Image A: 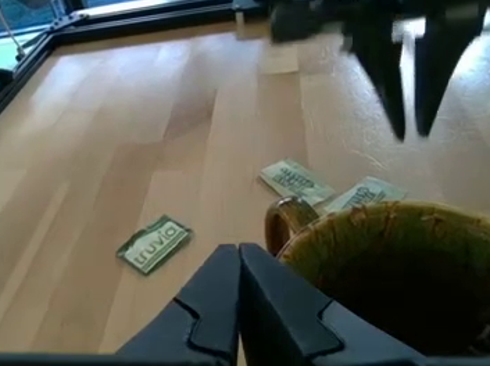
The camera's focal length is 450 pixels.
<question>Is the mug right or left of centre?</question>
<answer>Right</answer>
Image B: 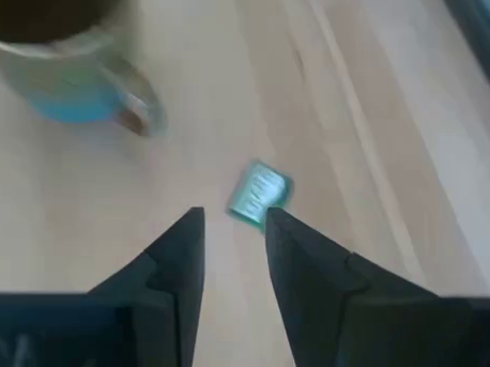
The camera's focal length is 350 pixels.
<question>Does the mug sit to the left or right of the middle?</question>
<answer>Left</answer>
